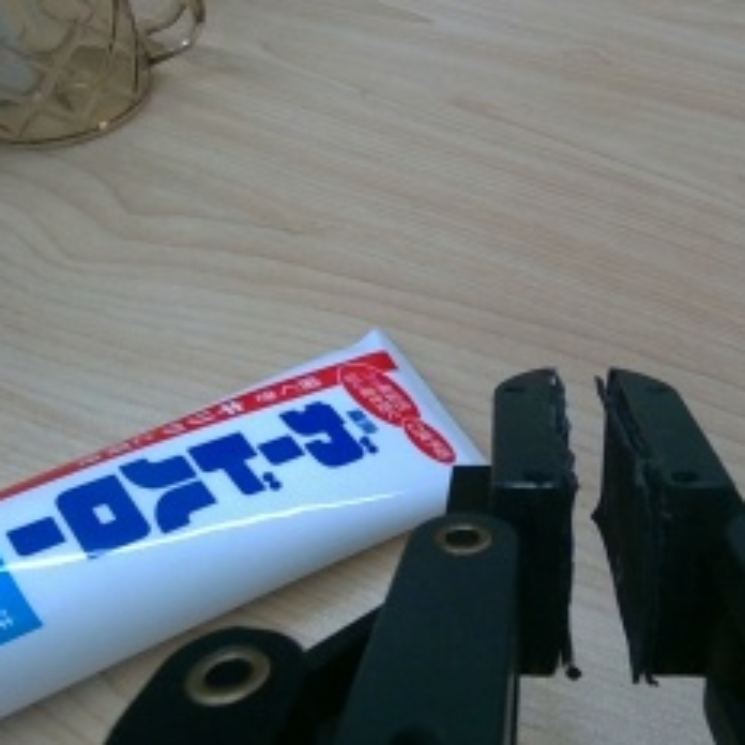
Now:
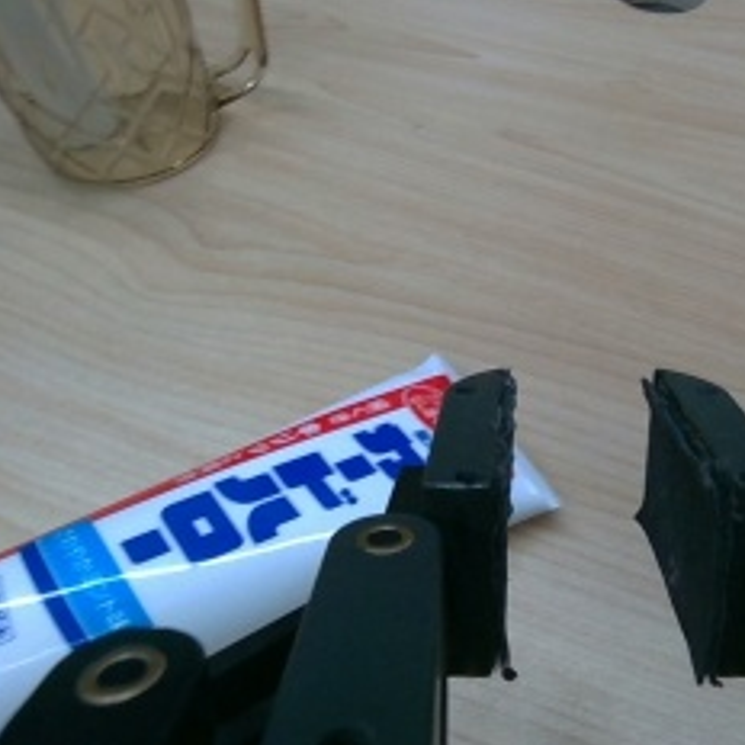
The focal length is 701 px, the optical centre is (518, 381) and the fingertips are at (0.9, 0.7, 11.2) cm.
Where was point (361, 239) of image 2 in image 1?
[300, 208]
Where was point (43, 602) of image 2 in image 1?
out of view
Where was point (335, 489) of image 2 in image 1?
[257, 473]
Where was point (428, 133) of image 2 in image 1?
[377, 99]
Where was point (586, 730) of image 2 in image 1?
[529, 730]
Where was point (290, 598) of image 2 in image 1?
[205, 592]
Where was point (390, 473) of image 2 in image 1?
[318, 458]
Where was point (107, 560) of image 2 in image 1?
out of view
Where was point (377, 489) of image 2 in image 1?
[301, 474]
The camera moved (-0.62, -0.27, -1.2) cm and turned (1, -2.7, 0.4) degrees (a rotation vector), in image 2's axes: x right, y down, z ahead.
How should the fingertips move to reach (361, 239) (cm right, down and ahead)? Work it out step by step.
Match in image 1: (300, 208)
Lens distortion: small
Without the rotation = (300, 208) rotated by (-1, 2.7, -0.4) degrees = (335, 225)
Disparity in x = 335 − 361 = -26 px
Pixels from centre = 335 − 518 = -183 px
Depth = (focal length × move right − pixels from centre × move ahead) ÷ disparity = (701 × (-0.62) − (-183) × (-1.2)) ÷ (-26) = (-434.62 − 219.6) ÷ (-26) = -654.22 ÷ (-26) = 25.2 cm
Right of the camera = (x − centre x) × depth ÷ focal length = (361 − 518) × 25.2 ÷ 701 = -5.6 cm
Down from the camera = (y − centre y) × depth ÷ focal length = (239 − 381) × 25.2 ÷ 701 = -5.1 cm
From the fingertips = (right, down, depth) − fingertips = (-5.6, -5.1, 25.2) − (0.9, 0.7, 11.2) = (-6.5, -5.8, 14.0) cm
Between the fingers? no
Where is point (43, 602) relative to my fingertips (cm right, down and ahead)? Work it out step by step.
Match in image 1: out of view, so can't triangulate
Depth by eye ≈ 13.7 cm
Right of the camera = (x − centre x) × depth ÷ focal length = (43 − 518) × 13.7 ÷ 701 = -9.3 cm
Down from the camera = (y − centre y) × depth ÷ focal length = (602 − 381) × 13.7 ÷ 701 = 4.3 cm
From the fingertips = (right, down, depth) − fingertips = (-9.3, 4.3, 13.7) − (0.9, 0.7, 11.2) = (-10.2, 3.6, 2.5) cm
Between the fingers? no
